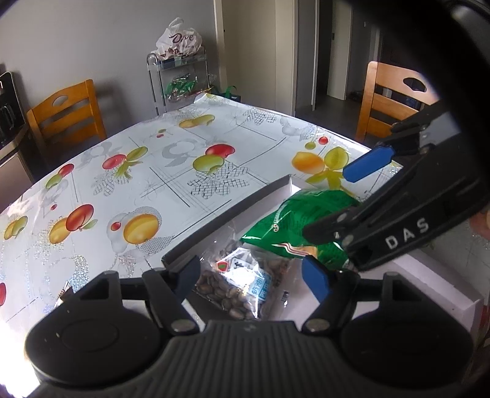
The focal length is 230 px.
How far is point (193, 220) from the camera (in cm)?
29.3
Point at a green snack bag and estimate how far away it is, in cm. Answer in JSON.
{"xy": [278, 232], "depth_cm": 20.3}
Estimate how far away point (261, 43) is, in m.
1.769
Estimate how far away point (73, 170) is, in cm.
41.0
